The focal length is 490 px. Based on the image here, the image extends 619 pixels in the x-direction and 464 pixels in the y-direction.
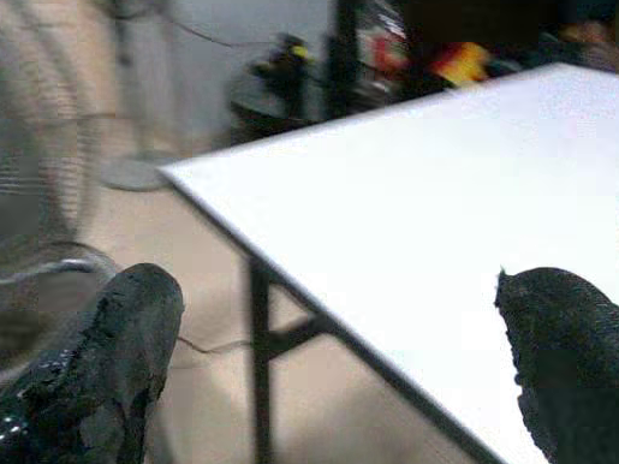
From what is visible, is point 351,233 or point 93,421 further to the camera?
point 351,233

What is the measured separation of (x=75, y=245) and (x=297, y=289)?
0.506 meters

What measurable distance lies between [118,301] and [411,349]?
0.678ft

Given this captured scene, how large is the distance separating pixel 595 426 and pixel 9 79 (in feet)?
1.926

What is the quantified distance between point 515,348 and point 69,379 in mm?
79

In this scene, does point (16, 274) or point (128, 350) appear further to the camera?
point (16, 274)

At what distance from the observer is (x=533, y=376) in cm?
8.7

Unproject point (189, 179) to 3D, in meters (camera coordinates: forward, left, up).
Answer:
(0.445, 0.110, 0.047)

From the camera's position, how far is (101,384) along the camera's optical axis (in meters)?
0.065

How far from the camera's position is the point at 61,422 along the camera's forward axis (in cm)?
5.9

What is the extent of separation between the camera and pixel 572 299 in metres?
0.080

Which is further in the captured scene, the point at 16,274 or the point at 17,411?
the point at 16,274

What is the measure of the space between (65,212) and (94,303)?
0.627 metres

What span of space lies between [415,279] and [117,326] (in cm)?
25.9

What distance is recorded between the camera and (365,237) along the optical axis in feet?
1.175

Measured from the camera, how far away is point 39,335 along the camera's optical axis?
661mm

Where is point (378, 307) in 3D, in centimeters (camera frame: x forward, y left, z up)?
(29.0, -4.1, -4.5)

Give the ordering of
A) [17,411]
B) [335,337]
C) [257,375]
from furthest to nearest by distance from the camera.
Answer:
[257,375] > [335,337] > [17,411]

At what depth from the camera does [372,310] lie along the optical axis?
28.7 centimetres

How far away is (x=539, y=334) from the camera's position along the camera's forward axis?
8.4 cm

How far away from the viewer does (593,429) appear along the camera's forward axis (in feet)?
0.230

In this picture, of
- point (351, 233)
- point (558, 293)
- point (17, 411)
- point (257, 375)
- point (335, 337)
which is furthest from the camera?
point (257, 375)

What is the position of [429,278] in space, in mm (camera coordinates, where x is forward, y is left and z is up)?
(313, -77, -30)
